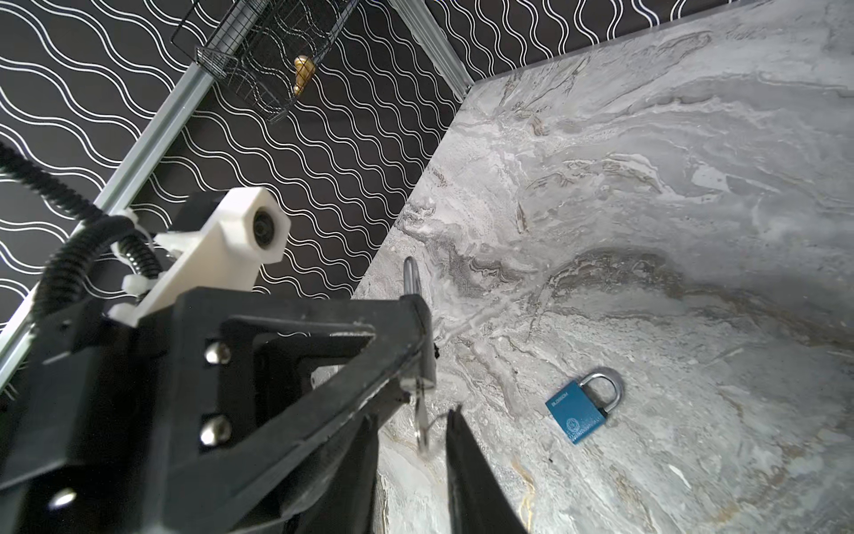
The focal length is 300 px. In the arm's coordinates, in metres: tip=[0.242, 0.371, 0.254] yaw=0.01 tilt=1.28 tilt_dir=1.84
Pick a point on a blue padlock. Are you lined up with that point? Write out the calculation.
Blue padlock: pixel (576, 414)
Going straight down, the gripper lands at: (610, 490)
Error right in the picture ~ -0.004 m
Error up in the picture ~ 0.049 m
Picture right, in the arm's axes = (cos(yaw), sin(yaw)) = (cos(0.01), sin(0.01)) = (1.000, 0.010)
Picture up, in the arm's axes = (-sin(yaw), cos(yaw)) = (-0.010, 1.000)
Move = error right * picture right + error up * picture up = -0.004 * (1.000, 0.010) + 0.049 * (-0.010, 1.000) = (-0.004, 0.049) m
Goal = tip + move = (0.242, 0.371) + (-0.004, 0.049) = (0.238, 0.420) m
Length of the move = sqrt((-0.004)**2 + 0.049**2) = 0.049 m
Lined up (within 0.02 m)? 0.049 >= 0.02, so no
